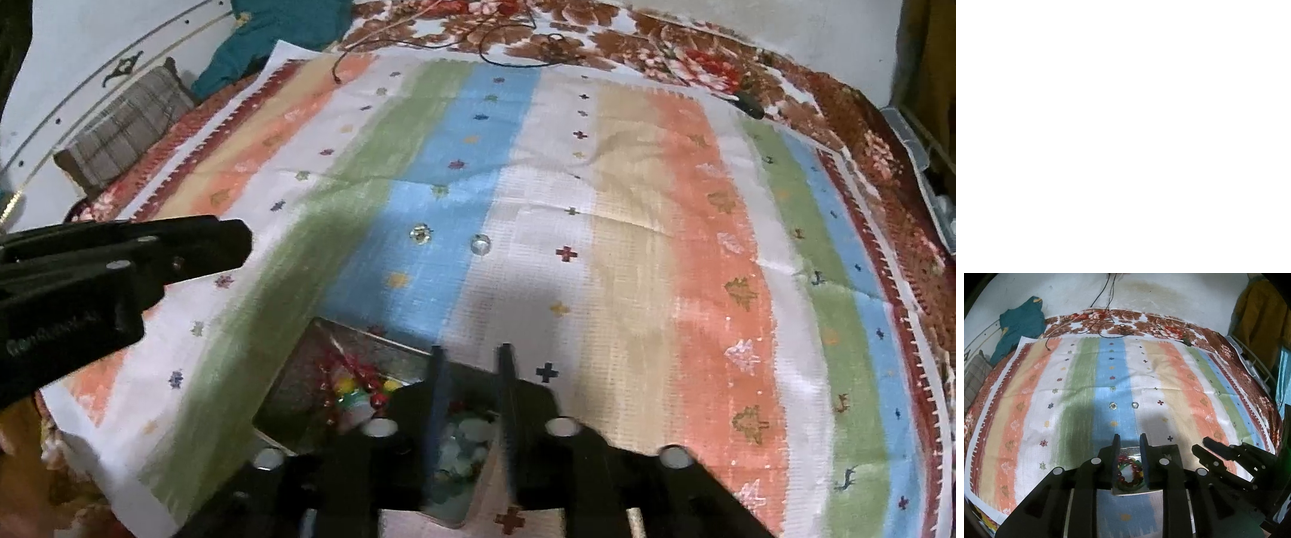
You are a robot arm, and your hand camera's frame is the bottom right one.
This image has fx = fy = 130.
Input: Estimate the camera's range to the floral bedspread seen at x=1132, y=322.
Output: 28.2 in.
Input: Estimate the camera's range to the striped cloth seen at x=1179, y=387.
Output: 17.1 in.
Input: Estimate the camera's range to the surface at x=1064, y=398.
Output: 13.3 in.
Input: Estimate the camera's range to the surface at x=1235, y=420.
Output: 15.3 in.
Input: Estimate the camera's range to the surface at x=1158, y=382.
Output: 16.9 in.
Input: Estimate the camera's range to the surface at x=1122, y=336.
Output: 24.5 in.
